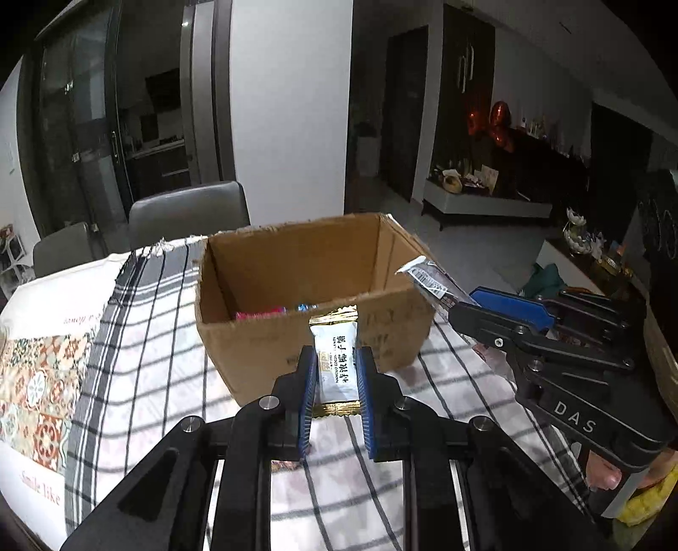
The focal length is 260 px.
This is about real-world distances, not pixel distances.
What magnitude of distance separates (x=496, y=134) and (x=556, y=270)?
223.8 cm

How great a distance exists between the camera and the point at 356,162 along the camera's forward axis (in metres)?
3.21

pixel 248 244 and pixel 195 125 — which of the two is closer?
pixel 248 244

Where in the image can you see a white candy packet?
(335,365)

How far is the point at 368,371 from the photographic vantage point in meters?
0.10

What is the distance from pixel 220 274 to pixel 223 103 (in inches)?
44.53

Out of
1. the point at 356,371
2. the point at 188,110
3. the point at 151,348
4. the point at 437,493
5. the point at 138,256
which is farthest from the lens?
the point at 188,110

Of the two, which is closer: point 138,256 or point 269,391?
point 269,391

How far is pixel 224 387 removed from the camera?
29.3 cm

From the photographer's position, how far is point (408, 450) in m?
0.06

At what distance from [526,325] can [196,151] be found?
1.67 m

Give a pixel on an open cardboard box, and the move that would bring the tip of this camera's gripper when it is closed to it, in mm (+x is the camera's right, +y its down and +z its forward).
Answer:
[305, 271], offset (-41, -57, 222)

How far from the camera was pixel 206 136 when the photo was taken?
1.11 meters

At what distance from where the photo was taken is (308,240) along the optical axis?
322 millimetres

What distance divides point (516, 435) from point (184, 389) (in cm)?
43.7

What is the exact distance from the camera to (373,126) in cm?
301.2

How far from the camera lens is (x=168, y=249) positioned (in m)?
0.54

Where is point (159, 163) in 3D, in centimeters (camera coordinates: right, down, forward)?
(-214.5, -151.9, 236.0)

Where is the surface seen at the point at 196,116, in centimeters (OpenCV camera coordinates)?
(-77.2, -95.4, 105.8)

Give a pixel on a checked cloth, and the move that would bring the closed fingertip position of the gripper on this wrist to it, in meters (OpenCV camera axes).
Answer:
[140, 382], offset (-0.279, 0.099, 0.147)
